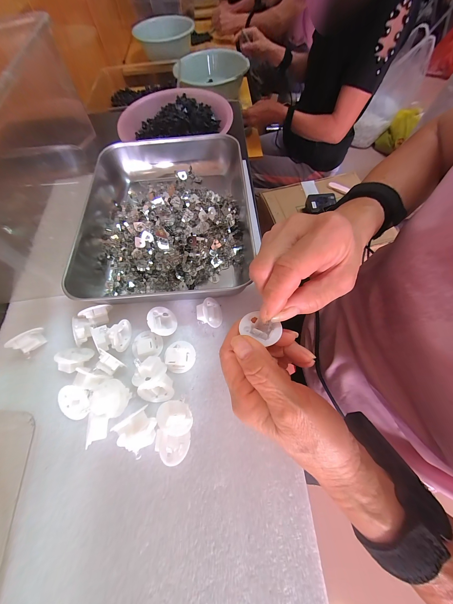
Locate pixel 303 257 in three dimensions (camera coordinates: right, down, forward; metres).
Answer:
(0.049, -0.029, 0.132)

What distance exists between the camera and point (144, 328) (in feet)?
0.767

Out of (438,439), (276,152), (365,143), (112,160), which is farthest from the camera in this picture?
(365,143)

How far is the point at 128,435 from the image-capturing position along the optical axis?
0.172 m

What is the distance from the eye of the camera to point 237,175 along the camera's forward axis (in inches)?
12.67

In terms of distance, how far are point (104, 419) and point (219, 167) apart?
1.160ft

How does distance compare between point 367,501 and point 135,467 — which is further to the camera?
point 135,467

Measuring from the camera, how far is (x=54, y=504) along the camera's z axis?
176 millimetres

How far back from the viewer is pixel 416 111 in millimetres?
1381

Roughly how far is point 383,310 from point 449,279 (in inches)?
2.78

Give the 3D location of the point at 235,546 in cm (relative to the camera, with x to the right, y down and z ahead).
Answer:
(0.7, 19.2, 16.1)

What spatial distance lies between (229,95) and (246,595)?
4.143ft

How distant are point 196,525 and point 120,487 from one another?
0.236 ft

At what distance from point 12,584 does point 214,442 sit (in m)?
0.177

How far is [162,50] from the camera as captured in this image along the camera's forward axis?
1086mm

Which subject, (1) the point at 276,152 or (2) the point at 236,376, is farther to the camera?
(1) the point at 276,152

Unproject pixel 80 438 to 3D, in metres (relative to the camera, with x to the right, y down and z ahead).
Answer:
(-0.139, 0.130, 0.196)

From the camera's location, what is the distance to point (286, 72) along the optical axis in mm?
794

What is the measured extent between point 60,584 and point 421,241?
0.406 metres

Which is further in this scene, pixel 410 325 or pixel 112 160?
pixel 112 160

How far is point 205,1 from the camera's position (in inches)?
58.75

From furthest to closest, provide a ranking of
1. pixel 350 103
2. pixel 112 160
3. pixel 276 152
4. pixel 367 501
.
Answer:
pixel 276 152, pixel 350 103, pixel 112 160, pixel 367 501

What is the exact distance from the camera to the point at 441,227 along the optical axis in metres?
0.174
